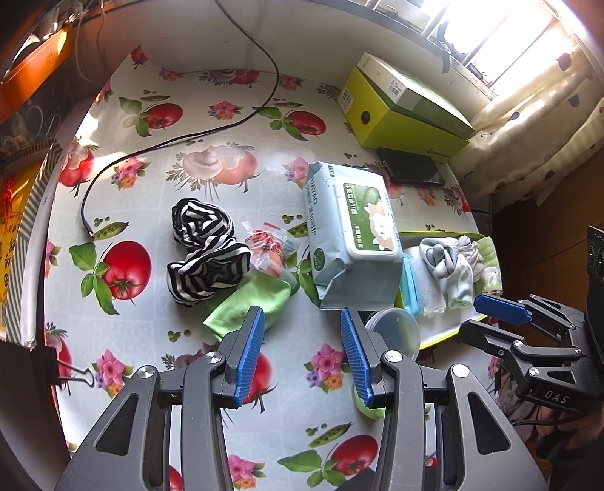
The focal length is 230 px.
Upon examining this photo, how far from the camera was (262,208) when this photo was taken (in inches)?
10.91

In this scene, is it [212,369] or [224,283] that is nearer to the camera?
[212,369]

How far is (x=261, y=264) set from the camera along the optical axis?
0.218 metres

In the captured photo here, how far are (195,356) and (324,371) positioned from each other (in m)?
0.141

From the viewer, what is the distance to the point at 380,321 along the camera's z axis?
20.8cm

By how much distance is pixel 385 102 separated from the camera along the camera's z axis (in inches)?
11.53

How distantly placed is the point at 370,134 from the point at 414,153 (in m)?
0.136

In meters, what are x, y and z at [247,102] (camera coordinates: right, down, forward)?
(-0.093, -0.264, 0.338)

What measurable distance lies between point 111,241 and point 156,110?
0.774 feet

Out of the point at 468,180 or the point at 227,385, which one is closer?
the point at 227,385

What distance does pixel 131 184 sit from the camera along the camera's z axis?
0.233m

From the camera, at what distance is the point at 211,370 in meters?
0.071

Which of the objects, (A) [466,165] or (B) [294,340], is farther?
(A) [466,165]

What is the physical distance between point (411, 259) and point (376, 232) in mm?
103

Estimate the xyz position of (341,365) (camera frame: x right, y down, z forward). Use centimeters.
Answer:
(4.7, 12.8, 24.3)

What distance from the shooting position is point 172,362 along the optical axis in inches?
7.60

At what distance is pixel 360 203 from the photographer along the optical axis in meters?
0.240
